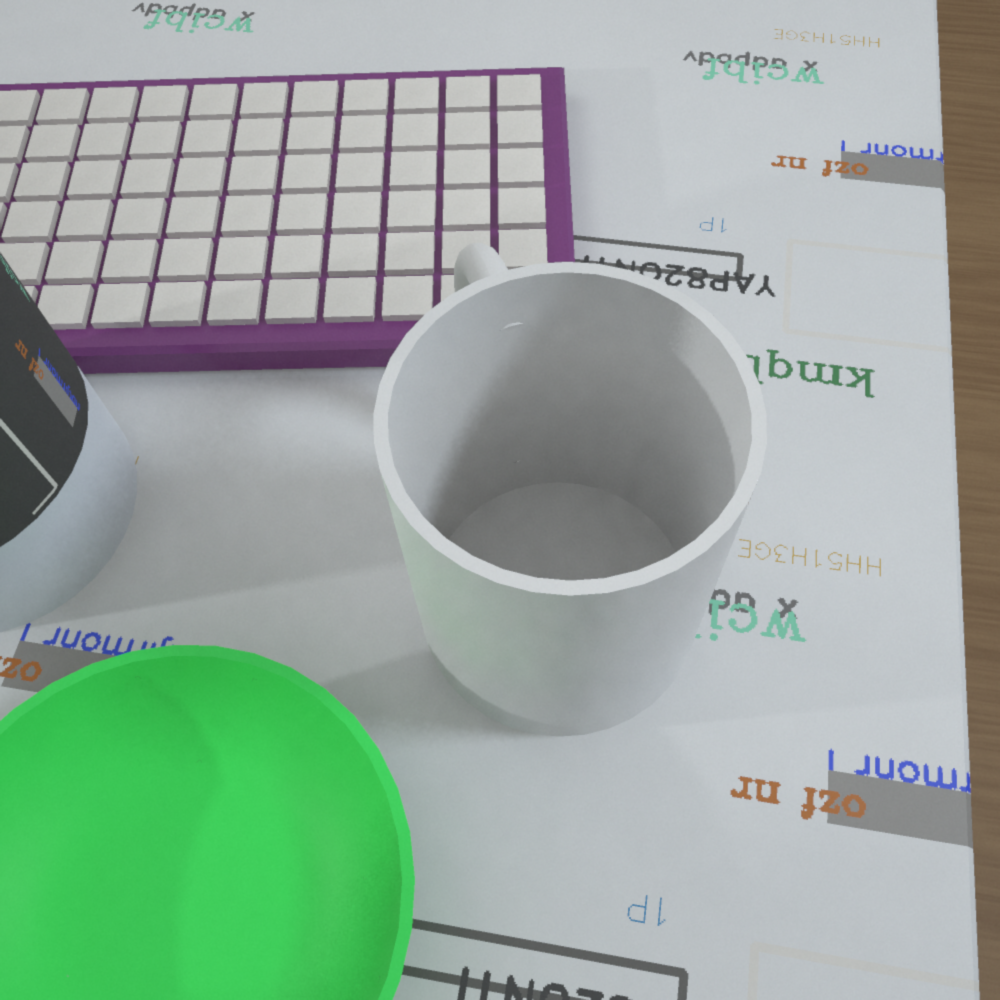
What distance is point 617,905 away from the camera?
258mm

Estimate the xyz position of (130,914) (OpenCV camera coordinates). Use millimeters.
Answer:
(-94, 105, 257)

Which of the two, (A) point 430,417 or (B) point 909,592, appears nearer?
(A) point 430,417

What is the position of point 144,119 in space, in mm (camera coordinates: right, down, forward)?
(-132, -141, 375)

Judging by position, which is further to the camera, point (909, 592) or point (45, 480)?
point (909, 592)

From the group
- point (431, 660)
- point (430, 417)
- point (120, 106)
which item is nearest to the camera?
point (430, 417)

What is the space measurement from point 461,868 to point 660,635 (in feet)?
0.292

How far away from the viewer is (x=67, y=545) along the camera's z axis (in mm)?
287

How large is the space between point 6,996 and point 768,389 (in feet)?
0.892

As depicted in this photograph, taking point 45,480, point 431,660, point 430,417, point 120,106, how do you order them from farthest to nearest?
1. point 120,106
2. point 431,660
3. point 45,480
4. point 430,417

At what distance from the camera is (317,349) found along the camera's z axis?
1.075ft

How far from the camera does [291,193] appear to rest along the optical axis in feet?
1.171

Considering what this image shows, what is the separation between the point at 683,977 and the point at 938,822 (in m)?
0.079

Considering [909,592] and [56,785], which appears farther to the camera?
[909,592]

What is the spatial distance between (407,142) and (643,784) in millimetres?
235

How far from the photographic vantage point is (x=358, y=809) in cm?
25.5

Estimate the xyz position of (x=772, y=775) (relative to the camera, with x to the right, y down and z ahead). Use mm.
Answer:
(73, 74, 272)

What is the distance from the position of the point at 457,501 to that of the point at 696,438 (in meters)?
0.076

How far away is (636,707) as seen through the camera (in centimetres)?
27.2

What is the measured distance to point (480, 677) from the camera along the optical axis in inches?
9.90

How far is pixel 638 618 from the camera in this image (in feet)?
0.677

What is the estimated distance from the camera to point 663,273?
353 millimetres

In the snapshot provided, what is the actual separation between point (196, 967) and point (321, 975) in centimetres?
3.2
